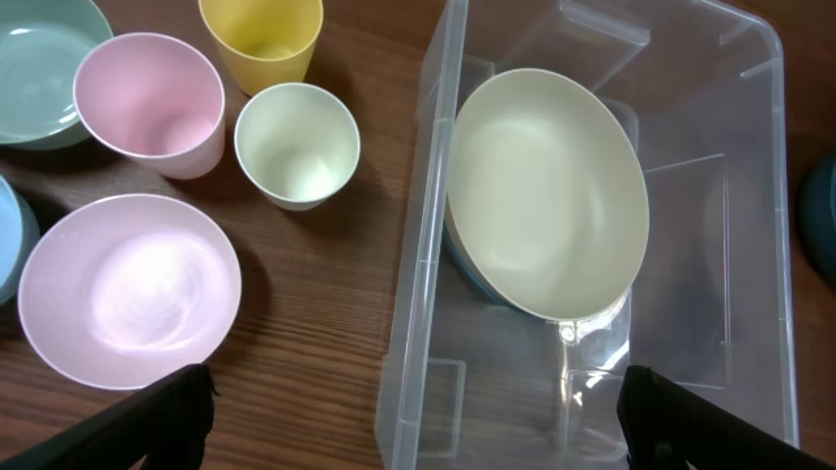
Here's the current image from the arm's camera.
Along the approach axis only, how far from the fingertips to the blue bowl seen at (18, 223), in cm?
Approx. 15.2 centimeters

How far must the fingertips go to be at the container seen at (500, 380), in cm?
Approx. 29.5 centimeters

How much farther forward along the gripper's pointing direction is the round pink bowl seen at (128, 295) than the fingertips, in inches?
Approx. 6.8 inches

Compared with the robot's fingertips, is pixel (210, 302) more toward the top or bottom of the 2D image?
Top

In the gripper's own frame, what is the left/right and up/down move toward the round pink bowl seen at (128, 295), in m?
Left by 0.202 meters, down by 0.094 meters

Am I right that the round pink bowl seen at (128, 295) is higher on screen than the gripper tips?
Yep

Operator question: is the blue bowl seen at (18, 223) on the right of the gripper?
Nope

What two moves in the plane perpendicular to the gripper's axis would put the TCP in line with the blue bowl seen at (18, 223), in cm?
Left by 23.4 centimeters, down by 2.9 centimeters

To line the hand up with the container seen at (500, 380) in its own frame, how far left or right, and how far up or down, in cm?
Right by 7.0 centimeters, down by 20.1 centimeters

